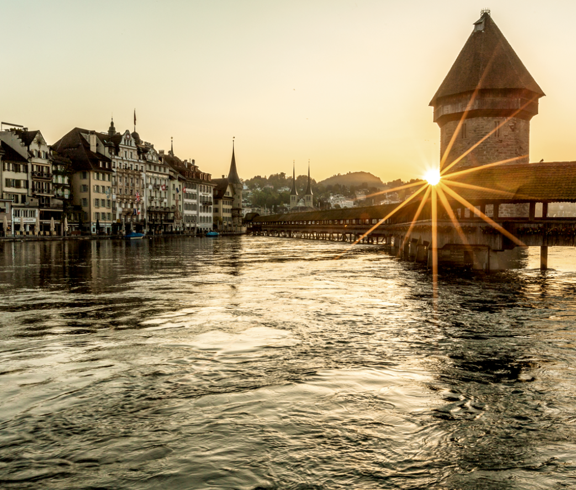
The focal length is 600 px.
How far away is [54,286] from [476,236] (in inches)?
725

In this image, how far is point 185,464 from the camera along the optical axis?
210 inches

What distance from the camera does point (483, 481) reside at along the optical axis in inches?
194

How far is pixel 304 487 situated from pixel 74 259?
33.6 metres

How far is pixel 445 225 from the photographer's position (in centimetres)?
3000

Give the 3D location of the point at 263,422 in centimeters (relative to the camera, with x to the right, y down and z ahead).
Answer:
(-26, 191, 640)

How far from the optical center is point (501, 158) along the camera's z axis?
45.4 metres

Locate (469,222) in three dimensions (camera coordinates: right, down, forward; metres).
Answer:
(8.51, -1.03, 28.14)

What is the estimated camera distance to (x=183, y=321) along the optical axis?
13253mm

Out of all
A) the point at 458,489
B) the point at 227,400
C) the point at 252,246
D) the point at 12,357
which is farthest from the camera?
the point at 252,246

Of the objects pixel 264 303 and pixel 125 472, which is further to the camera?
pixel 264 303

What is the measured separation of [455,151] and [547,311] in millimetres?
33918

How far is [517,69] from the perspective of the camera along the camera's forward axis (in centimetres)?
4637

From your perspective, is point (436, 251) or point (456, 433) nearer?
point (456, 433)

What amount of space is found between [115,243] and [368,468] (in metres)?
59.8

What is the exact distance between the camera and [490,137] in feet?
150

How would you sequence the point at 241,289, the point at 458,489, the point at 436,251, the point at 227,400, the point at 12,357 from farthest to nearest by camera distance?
the point at 436,251, the point at 241,289, the point at 12,357, the point at 227,400, the point at 458,489

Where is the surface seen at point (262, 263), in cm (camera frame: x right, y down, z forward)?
(-146, 106, 3378)

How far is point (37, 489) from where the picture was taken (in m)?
4.83

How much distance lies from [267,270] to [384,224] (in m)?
34.7

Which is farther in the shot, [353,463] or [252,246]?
[252,246]

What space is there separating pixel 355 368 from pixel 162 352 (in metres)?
3.30

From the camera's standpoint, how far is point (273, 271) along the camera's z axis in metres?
28.2
